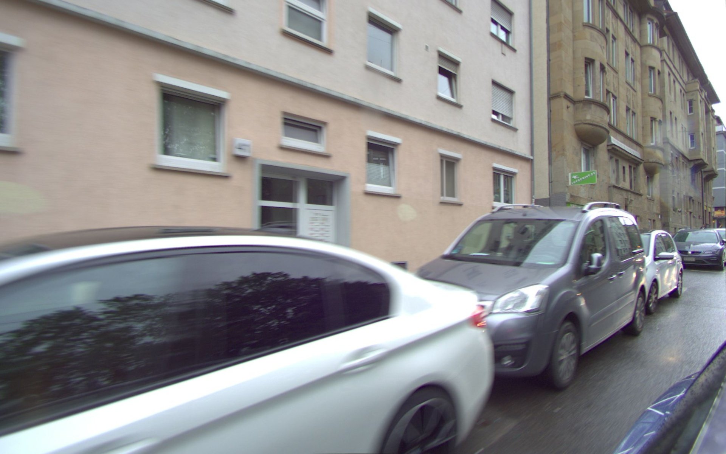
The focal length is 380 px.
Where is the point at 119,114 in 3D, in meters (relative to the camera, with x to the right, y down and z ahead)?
(-3.39, -1.48, 5.33)

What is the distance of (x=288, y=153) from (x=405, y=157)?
3258 millimetres

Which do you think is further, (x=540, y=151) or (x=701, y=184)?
(x=701, y=184)

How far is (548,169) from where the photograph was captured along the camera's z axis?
16.3 metres

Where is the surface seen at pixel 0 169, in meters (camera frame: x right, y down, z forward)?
(-4.29, -0.61, 4.51)

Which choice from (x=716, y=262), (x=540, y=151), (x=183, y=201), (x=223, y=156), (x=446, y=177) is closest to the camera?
(x=183, y=201)

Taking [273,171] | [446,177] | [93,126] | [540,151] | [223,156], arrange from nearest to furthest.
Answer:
[93,126]
[223,156]
[273,171]
[446,177]
[540,151]

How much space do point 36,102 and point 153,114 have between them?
1.33m

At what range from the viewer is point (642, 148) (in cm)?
2399

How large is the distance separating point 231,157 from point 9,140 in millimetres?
2754

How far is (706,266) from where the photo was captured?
1419 cm

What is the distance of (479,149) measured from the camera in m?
11.4

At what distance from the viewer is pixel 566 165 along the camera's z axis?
15.8 m

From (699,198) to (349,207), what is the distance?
46.1 metres

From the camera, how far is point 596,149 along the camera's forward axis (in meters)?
18.3

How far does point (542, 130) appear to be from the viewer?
16452 millimetres

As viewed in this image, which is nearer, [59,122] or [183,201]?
[59,122]

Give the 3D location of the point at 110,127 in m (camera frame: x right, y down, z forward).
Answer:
(-3.45, -1.28, 5.23)

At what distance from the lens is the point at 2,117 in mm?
4664

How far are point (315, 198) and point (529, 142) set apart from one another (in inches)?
352

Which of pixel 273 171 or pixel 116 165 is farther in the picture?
pixel 273 171

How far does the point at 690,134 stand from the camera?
35.8m

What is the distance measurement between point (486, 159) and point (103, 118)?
32.6 feet
